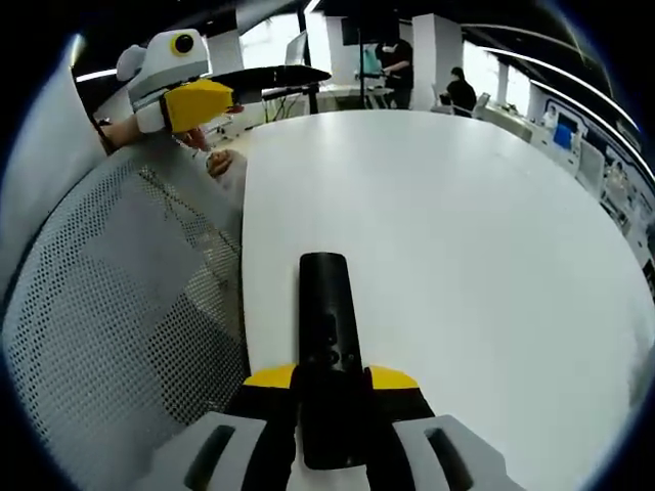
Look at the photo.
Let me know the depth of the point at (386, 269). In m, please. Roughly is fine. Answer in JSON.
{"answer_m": 0.18}

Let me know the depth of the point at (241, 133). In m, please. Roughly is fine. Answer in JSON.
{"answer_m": 2.99}

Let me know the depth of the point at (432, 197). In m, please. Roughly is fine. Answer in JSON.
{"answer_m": 0.24}

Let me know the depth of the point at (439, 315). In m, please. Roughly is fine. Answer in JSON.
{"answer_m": 0.14}

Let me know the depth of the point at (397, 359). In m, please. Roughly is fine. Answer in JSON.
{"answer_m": 0.13}

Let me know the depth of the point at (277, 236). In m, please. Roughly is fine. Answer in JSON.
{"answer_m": 0.21}

